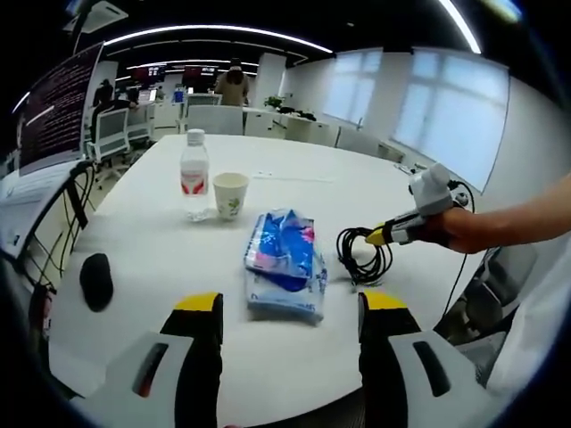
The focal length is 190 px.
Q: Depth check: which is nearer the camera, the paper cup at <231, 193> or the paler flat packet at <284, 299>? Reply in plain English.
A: It looks like the paler flat packet is nearer.
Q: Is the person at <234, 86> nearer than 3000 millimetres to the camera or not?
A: yes
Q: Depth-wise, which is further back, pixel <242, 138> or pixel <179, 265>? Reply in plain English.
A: Looks like pixel <242, 138>.
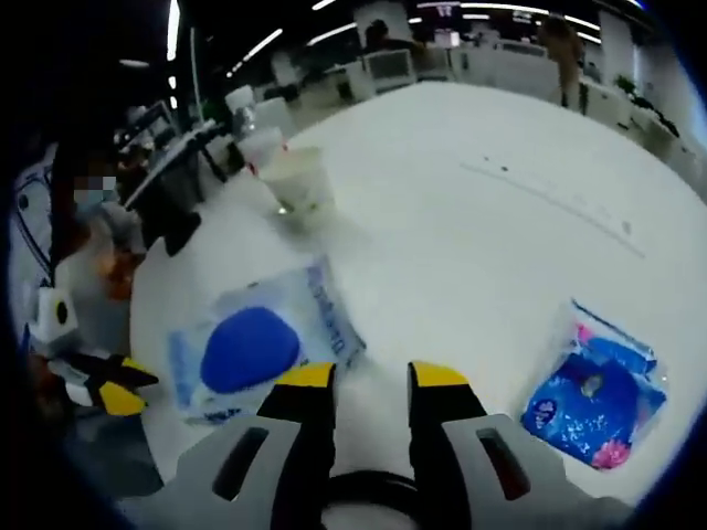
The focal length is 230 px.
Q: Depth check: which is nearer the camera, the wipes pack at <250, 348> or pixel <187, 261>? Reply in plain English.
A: It looks like the wipes pack at <250, 348> is nearer.
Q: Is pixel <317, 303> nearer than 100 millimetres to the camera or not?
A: no
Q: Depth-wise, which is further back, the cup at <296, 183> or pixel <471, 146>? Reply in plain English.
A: Looks like pixel <471, 146>.
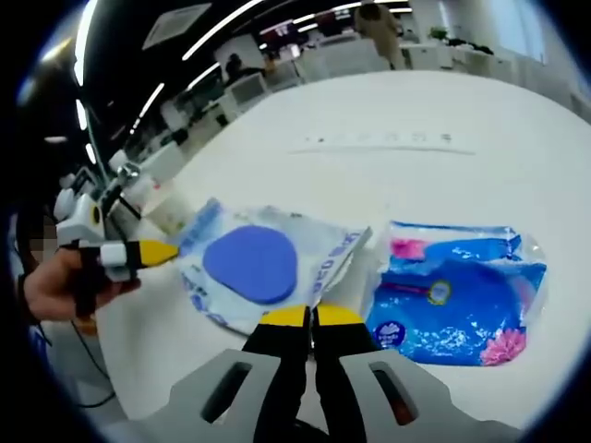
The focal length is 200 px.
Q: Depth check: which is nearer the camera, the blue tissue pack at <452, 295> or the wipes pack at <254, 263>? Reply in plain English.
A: It looks like the blue tissue pack is nearer.
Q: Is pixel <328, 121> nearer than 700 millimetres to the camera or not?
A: yes
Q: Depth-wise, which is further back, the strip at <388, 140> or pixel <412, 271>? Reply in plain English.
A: Looks like the strip at <388, 140>.
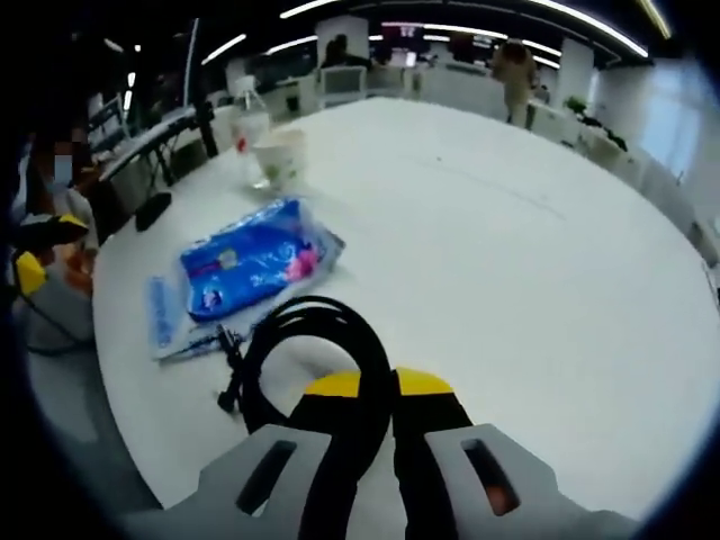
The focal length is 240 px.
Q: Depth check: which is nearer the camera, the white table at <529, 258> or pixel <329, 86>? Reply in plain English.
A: It looks like the white table at <529, 258> is nearer.
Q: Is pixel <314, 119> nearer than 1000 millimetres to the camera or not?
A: yes
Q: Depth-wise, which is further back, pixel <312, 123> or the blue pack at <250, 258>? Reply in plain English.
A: Looks like pixel <312, 123>.
